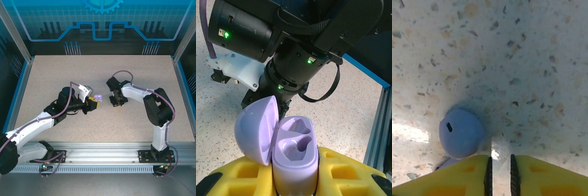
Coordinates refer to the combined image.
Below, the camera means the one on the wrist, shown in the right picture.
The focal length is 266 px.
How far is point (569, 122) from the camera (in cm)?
9.8
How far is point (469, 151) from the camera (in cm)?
9.0
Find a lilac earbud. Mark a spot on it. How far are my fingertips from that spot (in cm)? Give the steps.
Where the fingertips would meet: at (501, 167), depth ≈ 9.3 cm
Lilac earbud: at (461, 131), depth ≈ 8.8 cm
Ahead = object depth - fingertip depth = 8.8 - 9.3 = -0.5 cm
Right of the fingertips ≈ -1.4 cm
Down from the fingertips ≈ -1.4 cm
Straight-line distance = sqrt(ahead^2 + right^2 + down^2) = sqrt((-0.5)^2 + (-1.4)^2 + (-1.4)^2) = 2.0 cm
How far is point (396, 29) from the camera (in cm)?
8.6
